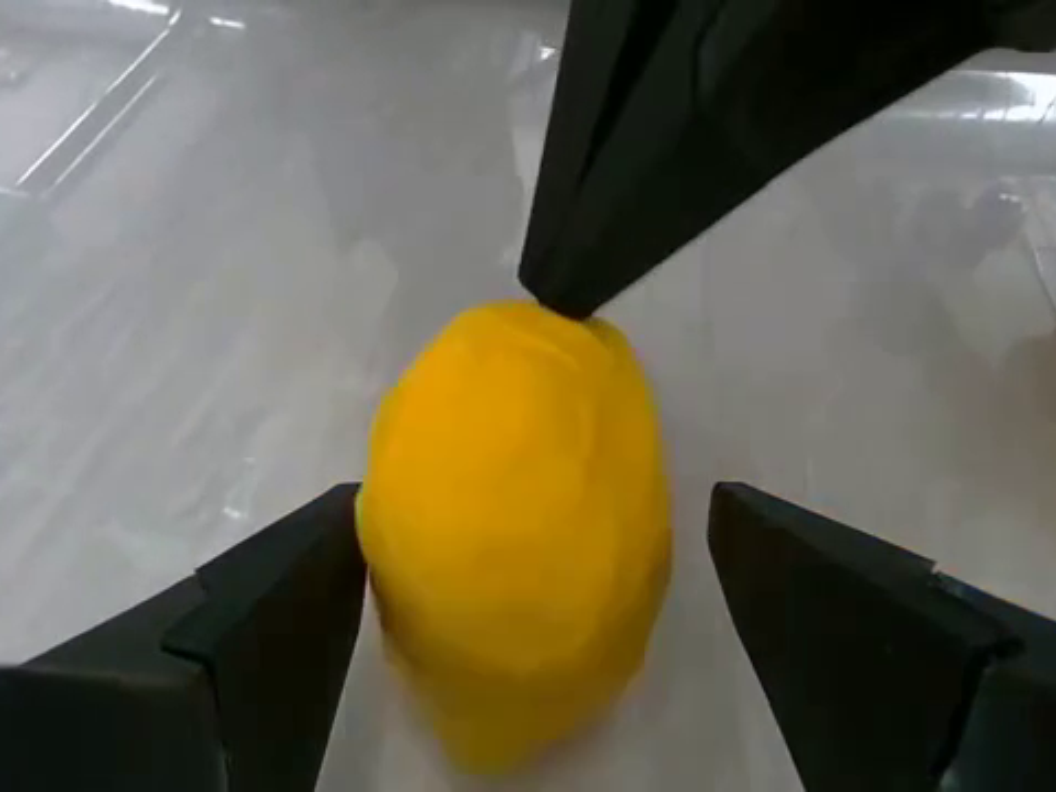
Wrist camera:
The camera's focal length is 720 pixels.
1. need width of the lemon
4.1 centimeters
2. Camera distance of the lemon?
8.3 centimeters
3. What size is the lemon along its longest edge?
6.2 centimeters
